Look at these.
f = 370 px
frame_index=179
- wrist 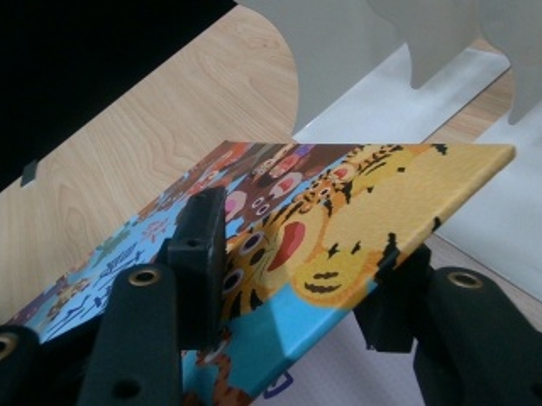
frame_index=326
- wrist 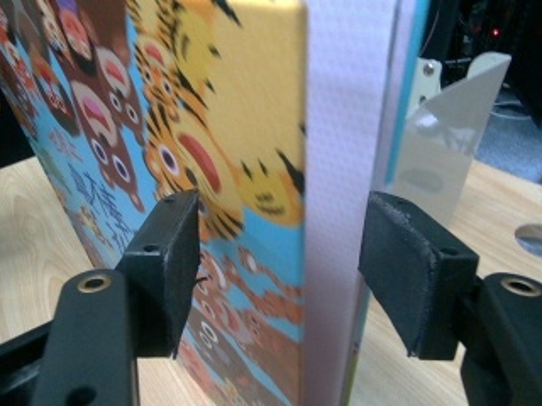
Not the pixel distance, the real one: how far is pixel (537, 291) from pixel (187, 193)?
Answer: 3.0 inches
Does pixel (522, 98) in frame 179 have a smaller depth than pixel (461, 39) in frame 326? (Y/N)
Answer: Y
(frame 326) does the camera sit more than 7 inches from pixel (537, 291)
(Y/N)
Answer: N
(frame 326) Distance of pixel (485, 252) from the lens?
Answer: 13.8 inches
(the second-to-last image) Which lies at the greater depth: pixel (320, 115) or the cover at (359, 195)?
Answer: Pixel (320, 115)
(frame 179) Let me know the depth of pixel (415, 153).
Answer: 3.9 inches
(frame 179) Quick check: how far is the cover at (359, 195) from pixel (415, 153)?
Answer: 0.8 inches
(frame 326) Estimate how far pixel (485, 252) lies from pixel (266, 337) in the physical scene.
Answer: 11.7 inches
